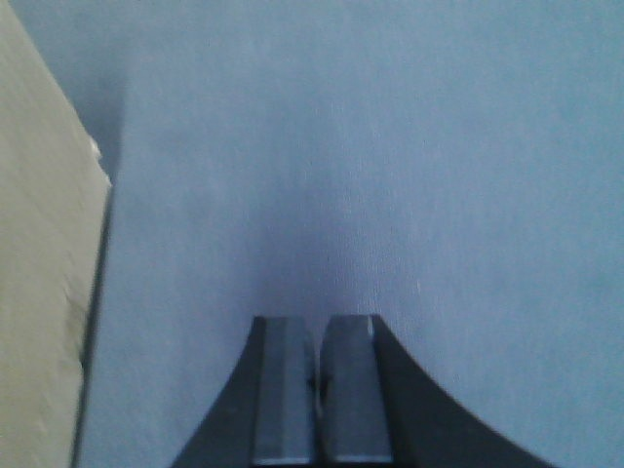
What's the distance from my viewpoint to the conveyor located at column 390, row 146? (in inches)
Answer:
16.8 inches
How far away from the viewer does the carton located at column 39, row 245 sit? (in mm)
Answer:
269 millimetres
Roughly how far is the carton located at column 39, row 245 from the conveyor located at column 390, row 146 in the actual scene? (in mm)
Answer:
281 millimetres
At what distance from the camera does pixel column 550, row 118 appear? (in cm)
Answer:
45.2 centimetres
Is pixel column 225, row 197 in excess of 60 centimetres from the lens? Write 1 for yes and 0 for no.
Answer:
0
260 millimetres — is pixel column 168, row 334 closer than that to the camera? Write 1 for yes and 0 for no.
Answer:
0
